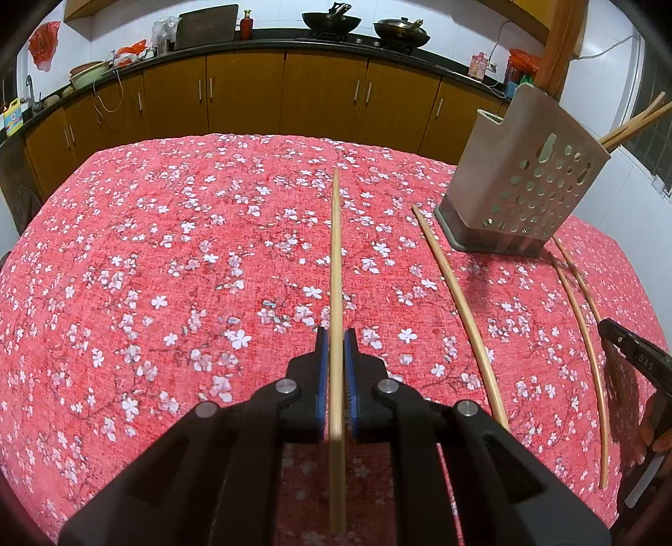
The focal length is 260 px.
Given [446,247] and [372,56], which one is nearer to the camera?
[446,247]

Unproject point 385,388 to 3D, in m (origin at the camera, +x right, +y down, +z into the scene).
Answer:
(0.015, 0.035, 0.073)

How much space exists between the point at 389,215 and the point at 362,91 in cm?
114.5

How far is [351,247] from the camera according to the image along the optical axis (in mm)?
177

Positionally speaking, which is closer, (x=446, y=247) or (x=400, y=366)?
(x=400, y=366)

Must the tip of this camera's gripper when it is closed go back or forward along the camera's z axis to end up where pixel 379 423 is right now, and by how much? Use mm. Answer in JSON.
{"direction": "back", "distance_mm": 68}

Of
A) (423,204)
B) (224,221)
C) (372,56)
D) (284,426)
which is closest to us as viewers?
(284,426)

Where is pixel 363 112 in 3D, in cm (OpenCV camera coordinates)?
(14.3, -80.0, 109.3)

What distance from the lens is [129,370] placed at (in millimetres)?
97

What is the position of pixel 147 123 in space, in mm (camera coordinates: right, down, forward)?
(-1014, -816, 937)

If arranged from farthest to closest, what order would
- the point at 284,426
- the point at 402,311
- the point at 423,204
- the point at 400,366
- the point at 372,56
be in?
the point at 372,56, the point at 423,204, the point at 402,311, the point at 400,366, the point at 284,426

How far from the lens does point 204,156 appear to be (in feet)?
0.762

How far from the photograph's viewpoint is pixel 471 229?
0.181m

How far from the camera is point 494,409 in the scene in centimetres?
11.0

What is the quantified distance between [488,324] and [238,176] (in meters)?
0.238

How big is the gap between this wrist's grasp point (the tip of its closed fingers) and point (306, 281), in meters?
0.041

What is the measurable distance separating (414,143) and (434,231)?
1.281m

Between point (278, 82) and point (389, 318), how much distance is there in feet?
4.078

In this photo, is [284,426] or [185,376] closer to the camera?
[284,426]

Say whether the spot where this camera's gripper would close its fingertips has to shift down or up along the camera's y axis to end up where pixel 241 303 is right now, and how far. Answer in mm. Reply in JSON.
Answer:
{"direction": "up", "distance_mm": 18}

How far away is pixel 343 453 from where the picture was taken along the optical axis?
0.087m

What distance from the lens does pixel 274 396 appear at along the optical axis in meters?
0.070

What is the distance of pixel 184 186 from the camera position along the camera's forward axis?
0.197 metres

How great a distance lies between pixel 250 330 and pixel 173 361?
46 mm

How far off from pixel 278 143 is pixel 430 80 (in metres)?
1.177

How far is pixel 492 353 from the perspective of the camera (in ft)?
0.451

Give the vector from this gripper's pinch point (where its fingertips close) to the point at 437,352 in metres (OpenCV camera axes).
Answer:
(0.059, 0.010, 0.004)
